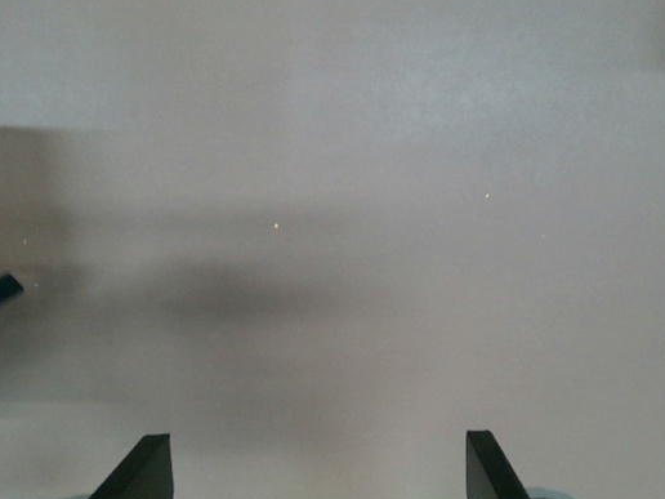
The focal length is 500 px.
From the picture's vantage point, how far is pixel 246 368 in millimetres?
642

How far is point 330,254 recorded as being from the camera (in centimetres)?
60.0

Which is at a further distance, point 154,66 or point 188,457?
point 188,457

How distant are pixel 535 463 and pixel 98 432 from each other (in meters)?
0.587

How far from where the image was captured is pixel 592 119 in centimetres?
54.2

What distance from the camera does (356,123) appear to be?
0.564 m

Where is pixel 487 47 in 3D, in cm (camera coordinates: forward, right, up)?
(53.5, 16.8, 21.9)

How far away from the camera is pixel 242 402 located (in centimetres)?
65.3

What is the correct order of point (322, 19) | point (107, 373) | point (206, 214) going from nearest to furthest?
1. point (322, 19)
2. point (206, 214)
3. point (107, 373)

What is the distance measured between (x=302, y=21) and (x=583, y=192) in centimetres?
36.9

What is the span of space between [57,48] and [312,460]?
23.24 inches

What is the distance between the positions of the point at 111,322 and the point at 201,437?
193 mm

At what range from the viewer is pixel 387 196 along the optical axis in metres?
0.579

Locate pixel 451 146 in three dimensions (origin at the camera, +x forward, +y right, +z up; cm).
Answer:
(56.0, 13.5, 11.6)

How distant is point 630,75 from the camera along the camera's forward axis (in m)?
0.528

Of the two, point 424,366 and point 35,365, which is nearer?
point 424,366

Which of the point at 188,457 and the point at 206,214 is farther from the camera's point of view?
the point at 188,457

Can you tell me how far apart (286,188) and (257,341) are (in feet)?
0.643

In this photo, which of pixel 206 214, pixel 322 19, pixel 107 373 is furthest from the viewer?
pixel 107 373

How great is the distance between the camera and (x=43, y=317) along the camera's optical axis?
0.648 metres

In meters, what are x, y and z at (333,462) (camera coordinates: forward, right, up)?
(0.662, 0.001, -0.285)

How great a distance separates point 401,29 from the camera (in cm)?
53.8

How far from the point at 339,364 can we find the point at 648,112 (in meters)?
0.461
